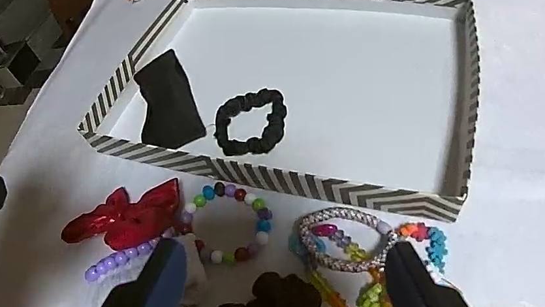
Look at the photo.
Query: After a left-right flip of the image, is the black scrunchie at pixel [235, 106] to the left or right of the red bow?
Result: Left
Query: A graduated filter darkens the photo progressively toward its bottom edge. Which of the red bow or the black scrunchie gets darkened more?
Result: The red bow
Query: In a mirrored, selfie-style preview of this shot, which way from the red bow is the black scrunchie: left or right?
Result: Left
